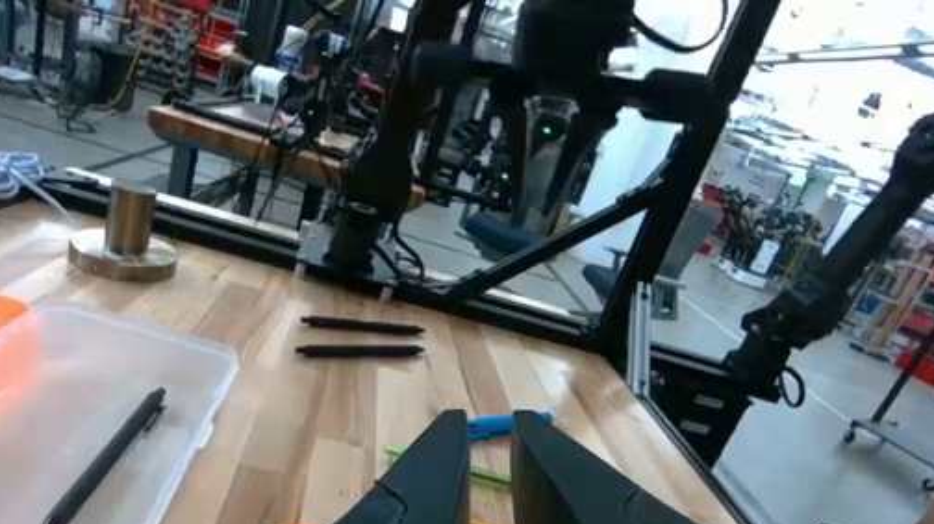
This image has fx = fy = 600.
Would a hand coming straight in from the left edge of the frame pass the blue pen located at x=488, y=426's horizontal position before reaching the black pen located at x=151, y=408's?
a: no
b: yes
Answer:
a
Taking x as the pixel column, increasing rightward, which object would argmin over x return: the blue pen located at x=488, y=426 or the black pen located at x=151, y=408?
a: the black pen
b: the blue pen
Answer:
a
